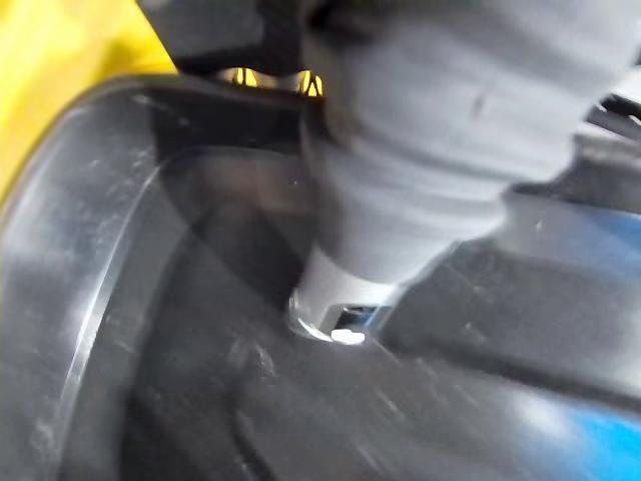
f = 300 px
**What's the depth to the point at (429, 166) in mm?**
Around 60 millimeters

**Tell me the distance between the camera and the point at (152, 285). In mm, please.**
Around 128 millimeters

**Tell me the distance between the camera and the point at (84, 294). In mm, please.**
Around 123 millimeters

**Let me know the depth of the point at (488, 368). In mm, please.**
Around 102 millimeters

